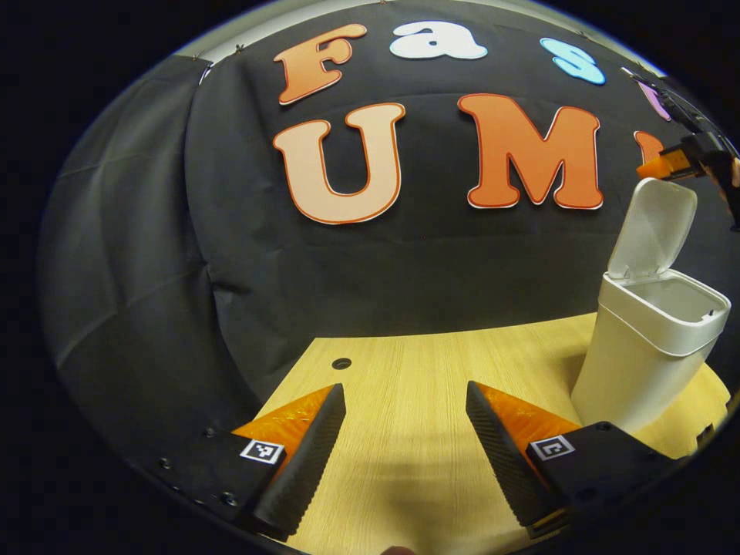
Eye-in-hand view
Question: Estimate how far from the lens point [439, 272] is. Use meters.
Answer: 0.603 meters

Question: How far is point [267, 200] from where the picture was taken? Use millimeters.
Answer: 614 millimeters

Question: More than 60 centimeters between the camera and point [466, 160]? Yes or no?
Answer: no

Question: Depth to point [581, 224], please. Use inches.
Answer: 17.9 inches

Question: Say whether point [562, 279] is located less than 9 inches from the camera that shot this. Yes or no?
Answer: no

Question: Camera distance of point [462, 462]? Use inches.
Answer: 11.3 inches

